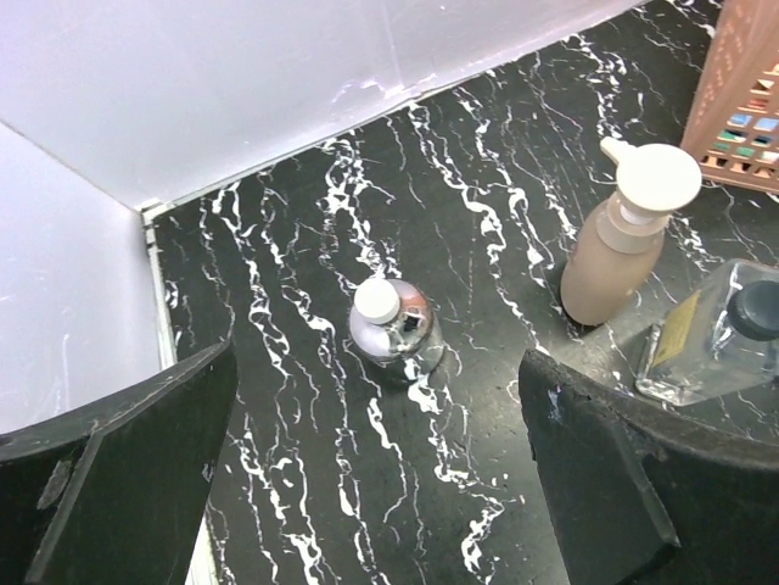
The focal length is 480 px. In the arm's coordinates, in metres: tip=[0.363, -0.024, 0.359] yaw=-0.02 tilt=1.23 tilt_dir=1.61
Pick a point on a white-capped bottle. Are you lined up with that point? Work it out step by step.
White-capped bottle: at (393, 323)
Spot straight below the gripper: (443, 434)
Error right in the image: about -0.026 m
Error up in the image: about 0.073 m
Image right, in the arm's axes = (cos(yaw), sin(yaw)) = (cos(-0.02), sin(-0.02)) = (1.000, -0.020)
Image up, in the arm's axes = (-sin(yaw), cos(yaw)) = (0.020, 1.000)
Move = error right * image right + error up * image up = -0.026 * (1.000, -0.020) + 0.073 * (0.020, 1.000) = (-0.025, 0.074) m
New position = tip + move = (0.363, -0.024) + (-0.025, 0.074) = (0.338, 0.050) m
Distance to move = sqrt((-0.025)^2 + 0.074^2) = 0.078 m
Lined up (within 0.02 m)? 0.078 >= 0.02, so no
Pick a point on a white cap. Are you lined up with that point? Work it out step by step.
White cap: at (377, 299)
Spot straight below the gripper: (443, 434)
Error right in the image: about -0.034 m
Error up in the image: about 0.084 m
Image right, in the arm's axes = (cos(yaw), sin(yaw)) = (cos(-0.02), sin(-0.02)) = (1.000, -0.020)
Image up, in the arm's axes = (-sin(yaw), cos(yaw)) = (0.020, 1.000)
Move = error right * image right + error up * image up = -0.034 * (1.000, -0.020) + 0.084 * (0.020, 1.000) = (-0.032, 0.085) m
New position = tip + move = (0.363, -0.024) + (-0.032, 0.085) = (0.331, 0.061) m
Distance to move = sqrt((-0.032)^2 + 0.085^2) = 0.091 m
Lined up (within 0.02 m)? 0.091 >= 0.02, so no
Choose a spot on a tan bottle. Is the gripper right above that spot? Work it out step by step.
Tan bottle: at (617, 249)
Spot straight below the gripper: (443, 434)
Error right in the image: about 0.142 m
Error up in the image: about 0.119 m
Image right, in the arm's axes = (cos(yaw), sin(yaw)) = (cos(-0.02), sin(-0.02)) = (1.000, -0.020)
Image up, in the arm's axes = (-sin(yaw), cos(yaw)) = (0.020, 1.000)
Move = error right * image right + error up * image up = 0.142 * (1.000, -0.020) + 0.119 * (0.020, 1.000) = (0.144, 0.116) m
New position = tip + move = (0.363, -0.024) + (0.144, 0.116) = (0.507, 0.092) m
Distance to move = sqrt(0.144^2 + 0.116^2) = 0.185 m
Lined up (within 0.02 m)? 0.185 >= 0.02, so no
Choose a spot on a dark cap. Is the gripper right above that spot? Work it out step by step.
Dark cap: at (752, 307)
Spot straight below the gripper: (443, 434)
Error right in the image: about 0.199 m
Error up in the image: about 0.058 m
Image right, in the arm's axes = (cos(yaw), sin(yaw)) = (cos(-0.02), sin(-0.02)) = (1.000, -0.020)
Image up, in the arm's axes = (-sin(yaw), cos(yaw)) = (0.020, 1.000)
Move = error right * image right + error up * image up = 0.199 * (1.000, -0.020) + 0.058 * (0.020, 1.000) = (0.200, 0.054) m
New position = tip + move = (0.363, -0.024) + (0.200, 0.054) = (0.563, 0.030) m
Distance to move = sqrt(0.200^2 + 0.054^2) = 0.207 m
Lined up (within 0.02 m)? 0.207 >= 0.02, so no
